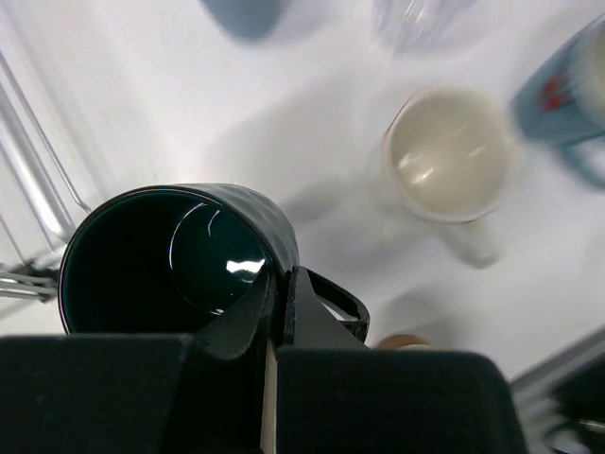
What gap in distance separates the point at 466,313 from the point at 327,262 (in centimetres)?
13.3

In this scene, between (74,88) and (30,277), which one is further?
(74,88)

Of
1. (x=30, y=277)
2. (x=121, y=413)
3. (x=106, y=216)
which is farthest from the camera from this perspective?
(x=30, y=277)

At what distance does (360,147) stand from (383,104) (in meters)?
0.044

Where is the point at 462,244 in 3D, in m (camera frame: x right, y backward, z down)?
(0.145, -0.330, 0.014)

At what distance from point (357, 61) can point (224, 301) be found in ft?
0.819

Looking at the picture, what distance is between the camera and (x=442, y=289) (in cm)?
33.0

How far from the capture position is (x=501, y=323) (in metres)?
0.330

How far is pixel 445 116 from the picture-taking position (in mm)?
238

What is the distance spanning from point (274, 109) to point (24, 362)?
320 mm

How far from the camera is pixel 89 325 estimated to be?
144 millimetres

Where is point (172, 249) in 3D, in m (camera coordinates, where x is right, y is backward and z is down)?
(-0.066, -0.191, 0.010)

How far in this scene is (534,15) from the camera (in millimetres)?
333

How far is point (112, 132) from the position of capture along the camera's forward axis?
32.8cm

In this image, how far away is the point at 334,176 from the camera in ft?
1.082

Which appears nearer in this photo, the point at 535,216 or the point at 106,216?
the point at 106,216

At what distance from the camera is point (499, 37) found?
0.332 metres

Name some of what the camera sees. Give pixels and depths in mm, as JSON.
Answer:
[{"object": "dark teal ceramic mug", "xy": [161, 265], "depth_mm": 186}]
